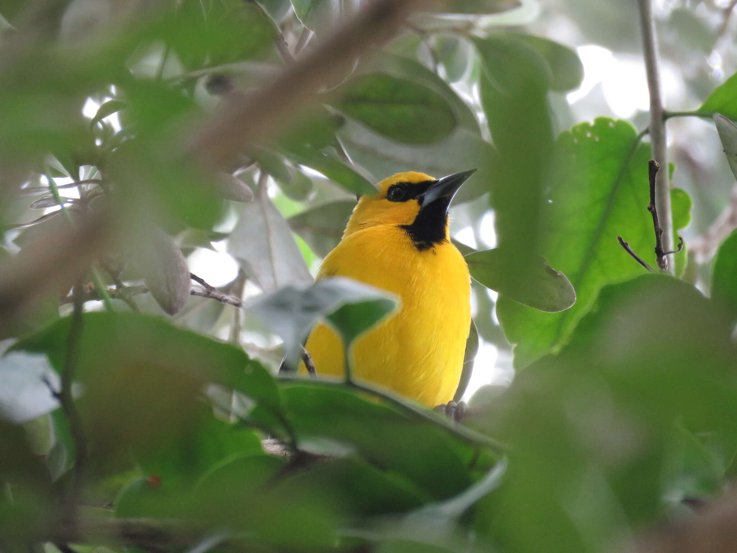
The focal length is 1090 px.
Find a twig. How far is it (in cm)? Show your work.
Location: (70, 403)
Opposite edges: (72, 518), (77, 282)
Apparent span = √((77 - 72)² + (518 - 282)²) = 236 px
Physical span ≈ 8.0 cm
Distance = focal length · physical span / apparent span = 1090 · 8.0 / 236 = 36.9 cm
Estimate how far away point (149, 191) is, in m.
0.305
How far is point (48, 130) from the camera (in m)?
0.305
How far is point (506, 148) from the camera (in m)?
0.292
